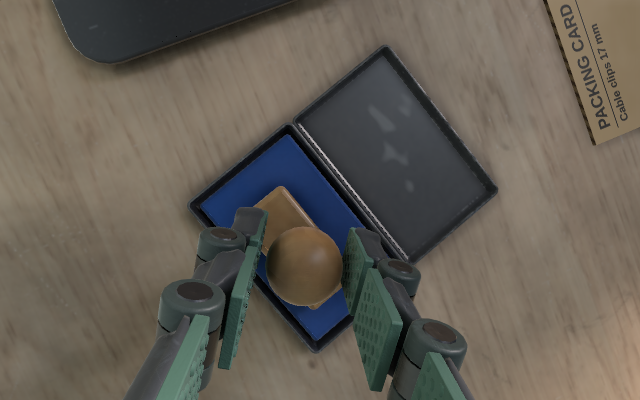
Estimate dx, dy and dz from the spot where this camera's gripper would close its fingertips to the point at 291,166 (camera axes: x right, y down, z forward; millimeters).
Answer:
(-10, -44, 64)

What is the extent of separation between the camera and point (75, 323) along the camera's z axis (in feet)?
0.777

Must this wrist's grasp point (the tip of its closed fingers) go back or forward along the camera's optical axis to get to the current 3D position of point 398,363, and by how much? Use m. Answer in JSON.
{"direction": "back", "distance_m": 0.049}

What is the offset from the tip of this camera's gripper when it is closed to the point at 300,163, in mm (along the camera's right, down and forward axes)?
(-5, -46, 65)

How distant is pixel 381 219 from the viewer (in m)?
0.251

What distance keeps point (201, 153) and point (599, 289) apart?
0.260m

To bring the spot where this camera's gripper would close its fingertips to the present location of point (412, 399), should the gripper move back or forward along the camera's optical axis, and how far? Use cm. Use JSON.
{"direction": "back", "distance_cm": 5.8}

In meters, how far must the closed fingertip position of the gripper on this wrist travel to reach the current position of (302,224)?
0.051

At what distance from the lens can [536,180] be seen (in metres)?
0.264

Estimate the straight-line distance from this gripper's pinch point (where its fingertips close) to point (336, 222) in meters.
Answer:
0.071

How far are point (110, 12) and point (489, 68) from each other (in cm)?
21.3

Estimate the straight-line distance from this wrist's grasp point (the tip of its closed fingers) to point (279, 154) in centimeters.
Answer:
8.3

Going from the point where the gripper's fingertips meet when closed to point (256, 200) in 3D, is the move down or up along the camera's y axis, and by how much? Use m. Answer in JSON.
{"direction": "up", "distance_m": 0.025}

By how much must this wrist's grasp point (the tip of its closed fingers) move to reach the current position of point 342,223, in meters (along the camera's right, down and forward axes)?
(0.018, -0.013, 0.069)

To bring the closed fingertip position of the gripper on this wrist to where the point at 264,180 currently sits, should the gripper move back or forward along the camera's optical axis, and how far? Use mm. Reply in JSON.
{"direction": "forward", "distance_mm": 63}

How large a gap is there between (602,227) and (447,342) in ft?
0.710

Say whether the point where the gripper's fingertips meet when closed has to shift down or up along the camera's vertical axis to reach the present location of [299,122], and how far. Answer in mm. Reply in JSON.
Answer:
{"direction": "up", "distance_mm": 70}

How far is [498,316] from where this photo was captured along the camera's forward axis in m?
0.264

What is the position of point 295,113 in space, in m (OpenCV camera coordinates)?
(-0.014, -0.050, 0.246)

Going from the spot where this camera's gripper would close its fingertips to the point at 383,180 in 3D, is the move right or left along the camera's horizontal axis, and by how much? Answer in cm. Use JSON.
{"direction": "right", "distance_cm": 4.3}
